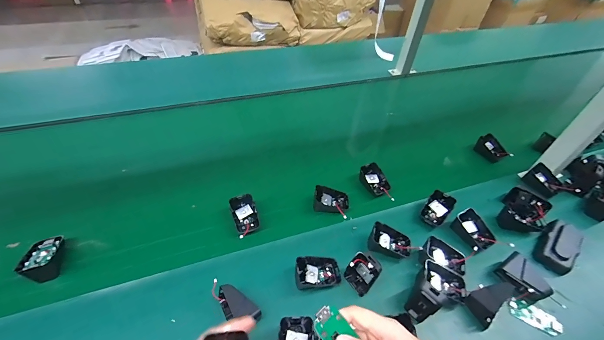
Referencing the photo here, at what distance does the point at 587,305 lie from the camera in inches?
16.66

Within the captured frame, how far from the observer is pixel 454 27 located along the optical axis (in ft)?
7.088

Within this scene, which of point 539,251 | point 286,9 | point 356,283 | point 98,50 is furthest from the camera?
point 98,50

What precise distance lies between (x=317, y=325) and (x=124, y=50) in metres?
2.456

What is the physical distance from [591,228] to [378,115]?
837 mm

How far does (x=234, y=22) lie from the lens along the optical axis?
155.7 cm

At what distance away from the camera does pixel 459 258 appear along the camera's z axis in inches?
17.64

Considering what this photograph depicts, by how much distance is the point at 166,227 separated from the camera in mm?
575

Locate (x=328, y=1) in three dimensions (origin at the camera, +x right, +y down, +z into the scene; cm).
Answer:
(15.9, -103.2, 164.9)

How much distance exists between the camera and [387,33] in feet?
7.882

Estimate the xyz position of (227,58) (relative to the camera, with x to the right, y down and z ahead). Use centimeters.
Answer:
(-39.6, -59.1, 143.4)

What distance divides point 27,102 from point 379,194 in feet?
4.521

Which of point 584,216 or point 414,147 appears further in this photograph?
point 414,147

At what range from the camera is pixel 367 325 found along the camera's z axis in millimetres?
263

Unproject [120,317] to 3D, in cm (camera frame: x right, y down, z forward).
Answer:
(-25.9, 21.0, 38.5)

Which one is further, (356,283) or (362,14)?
(362,14)

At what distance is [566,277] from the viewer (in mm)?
444

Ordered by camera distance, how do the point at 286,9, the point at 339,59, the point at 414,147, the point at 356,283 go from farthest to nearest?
1. the point at 286,9
2. the point at 414,147
3. the point at 339,59
4. the point at 356,283

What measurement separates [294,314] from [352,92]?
1001 mm

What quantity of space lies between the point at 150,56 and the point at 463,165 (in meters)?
2.227

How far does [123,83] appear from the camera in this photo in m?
1.258

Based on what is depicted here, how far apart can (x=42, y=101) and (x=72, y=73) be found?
0.169 metres

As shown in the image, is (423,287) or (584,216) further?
(584,216)
